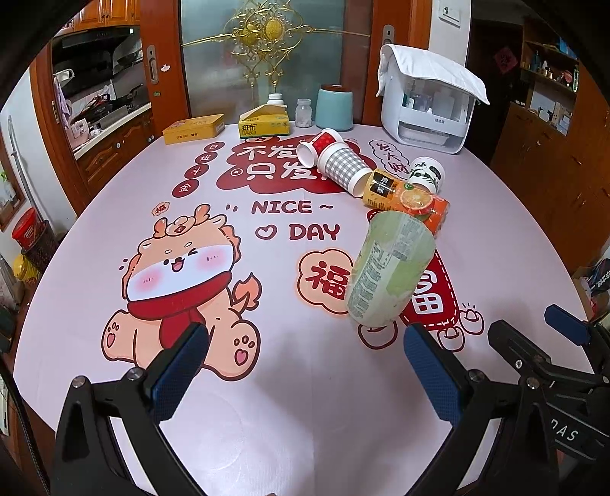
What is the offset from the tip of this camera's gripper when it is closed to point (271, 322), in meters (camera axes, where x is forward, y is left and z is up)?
(0.105, 0.033, -0.032)

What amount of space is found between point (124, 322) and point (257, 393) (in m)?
0.187

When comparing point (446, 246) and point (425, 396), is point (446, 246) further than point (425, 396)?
Yes

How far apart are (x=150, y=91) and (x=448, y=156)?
103.8 centimetres

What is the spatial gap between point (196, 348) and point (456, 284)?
1.023ft

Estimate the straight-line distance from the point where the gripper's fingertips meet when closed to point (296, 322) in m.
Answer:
0.112

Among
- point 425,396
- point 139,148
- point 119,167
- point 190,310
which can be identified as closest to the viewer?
point 425,396

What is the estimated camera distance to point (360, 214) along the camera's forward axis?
0.356m

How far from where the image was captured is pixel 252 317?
23.9 cm

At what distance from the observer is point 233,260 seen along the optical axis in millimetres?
289

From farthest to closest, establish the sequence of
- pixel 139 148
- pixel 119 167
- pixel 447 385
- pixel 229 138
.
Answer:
pixel 139 148, pixel 119 167, pixel 229 138, pixel 447 385

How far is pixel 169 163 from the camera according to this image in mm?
489

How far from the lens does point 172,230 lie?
1.064 feet

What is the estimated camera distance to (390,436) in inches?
6.24

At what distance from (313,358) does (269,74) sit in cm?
78.4

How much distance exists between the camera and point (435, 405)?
68 millimetres

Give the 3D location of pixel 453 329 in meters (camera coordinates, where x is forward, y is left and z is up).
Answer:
(0.227, -0.178, -0.084)

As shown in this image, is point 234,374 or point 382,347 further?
point 382,347

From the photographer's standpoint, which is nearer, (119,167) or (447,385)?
(447,385)

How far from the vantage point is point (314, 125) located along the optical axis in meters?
0.640

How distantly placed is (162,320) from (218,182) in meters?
0.285

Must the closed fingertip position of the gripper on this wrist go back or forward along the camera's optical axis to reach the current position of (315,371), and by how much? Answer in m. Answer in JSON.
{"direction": "forward", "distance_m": 0.073}

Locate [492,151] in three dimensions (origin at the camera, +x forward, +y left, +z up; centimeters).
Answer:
(156.3, -186.2, 105.6)

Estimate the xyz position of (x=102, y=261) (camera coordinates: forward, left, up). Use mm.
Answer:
(280, 331, -4)

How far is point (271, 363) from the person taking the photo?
0.682 ft

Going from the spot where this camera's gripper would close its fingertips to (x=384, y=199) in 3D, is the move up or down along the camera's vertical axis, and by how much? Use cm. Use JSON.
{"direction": "up", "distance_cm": 12.2}

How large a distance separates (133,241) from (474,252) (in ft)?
1.835
